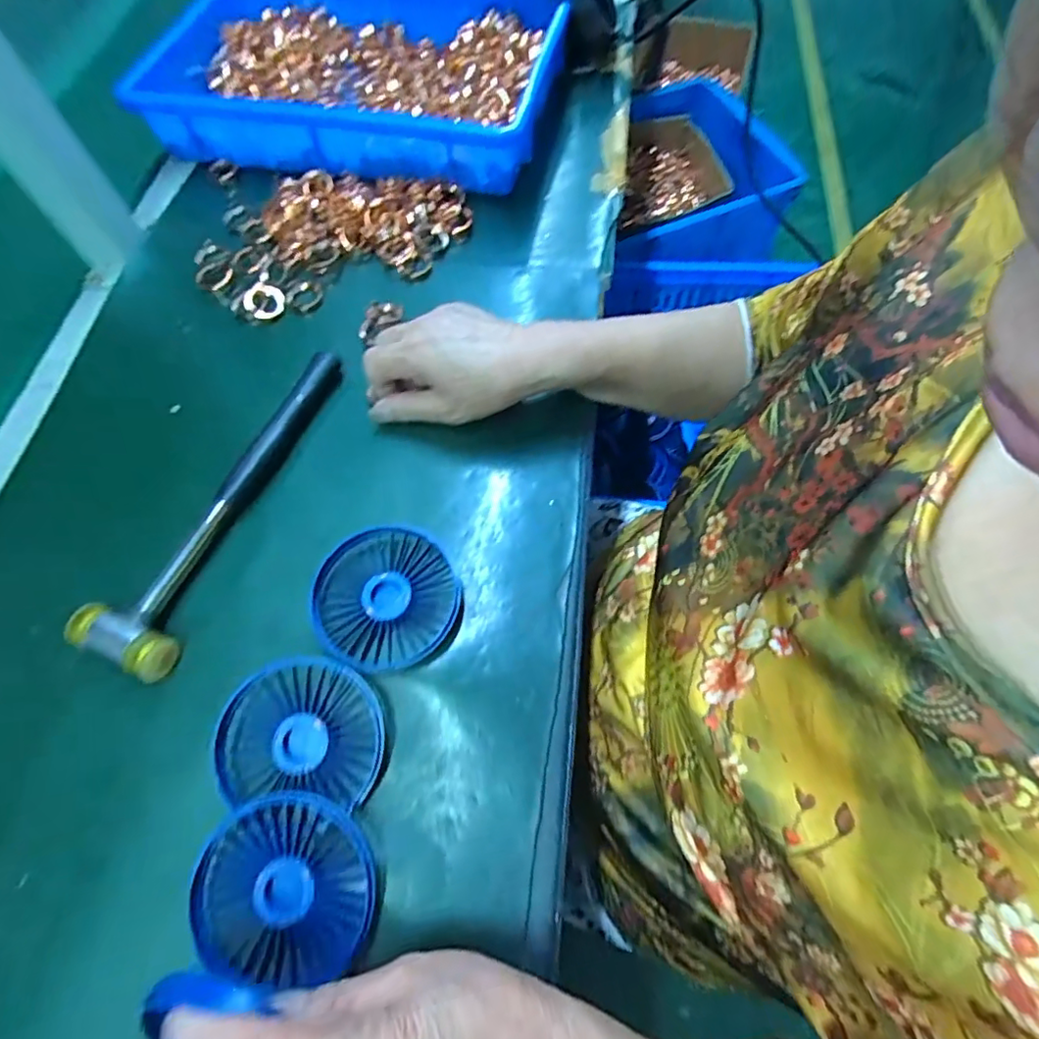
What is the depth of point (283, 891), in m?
0.272
